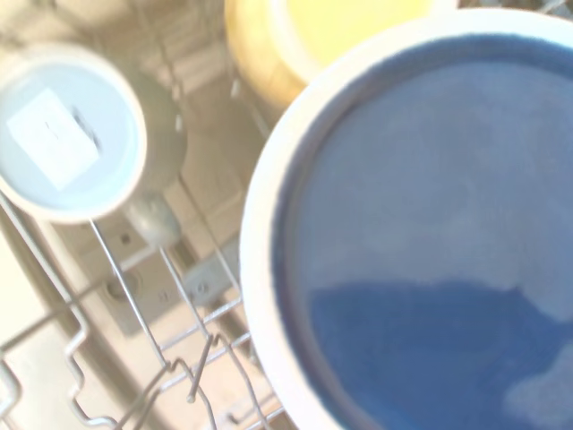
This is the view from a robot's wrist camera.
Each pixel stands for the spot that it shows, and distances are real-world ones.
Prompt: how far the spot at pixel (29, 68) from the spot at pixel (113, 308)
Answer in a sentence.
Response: The actual distance between the spot at pixel (29, 68) and the spot at pixel (113, 308) is close to 37.0 centimeters.

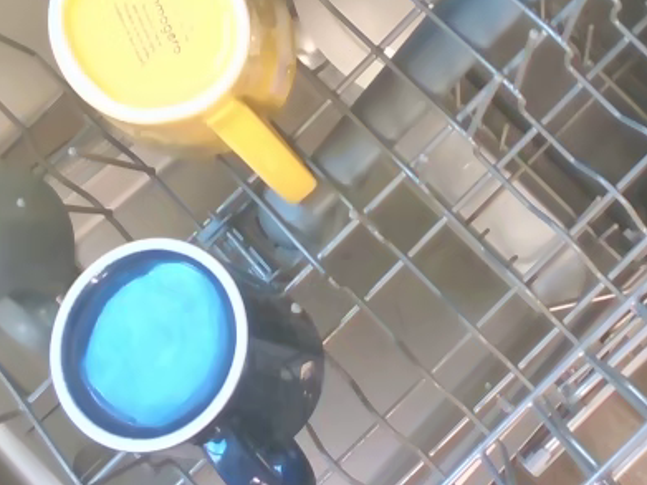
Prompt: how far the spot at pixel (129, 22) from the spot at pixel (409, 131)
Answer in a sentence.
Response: The actual distance between the spot at pixel (129, 22) and the spot at pixel (409, 131) is close to 16.3 centimeters.

